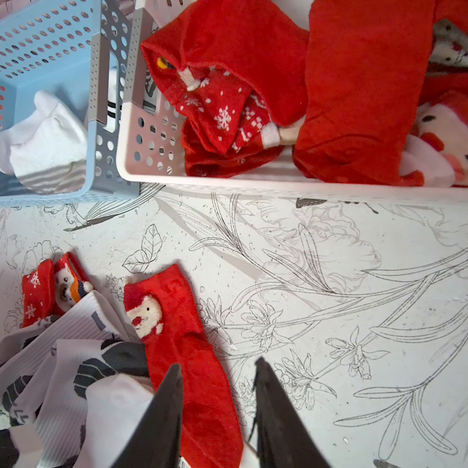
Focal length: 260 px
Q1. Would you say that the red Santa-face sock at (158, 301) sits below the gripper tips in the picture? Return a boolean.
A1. False

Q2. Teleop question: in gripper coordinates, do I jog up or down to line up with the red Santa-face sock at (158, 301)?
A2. Down

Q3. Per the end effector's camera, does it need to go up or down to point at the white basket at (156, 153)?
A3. Up

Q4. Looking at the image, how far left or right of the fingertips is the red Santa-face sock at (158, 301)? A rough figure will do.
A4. 3 inches left

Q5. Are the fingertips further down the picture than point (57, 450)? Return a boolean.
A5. False

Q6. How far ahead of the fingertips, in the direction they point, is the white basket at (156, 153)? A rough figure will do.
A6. 8 inches

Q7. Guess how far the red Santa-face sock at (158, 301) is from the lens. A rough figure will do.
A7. 12 inches

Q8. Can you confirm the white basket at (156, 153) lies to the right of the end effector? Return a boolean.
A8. False

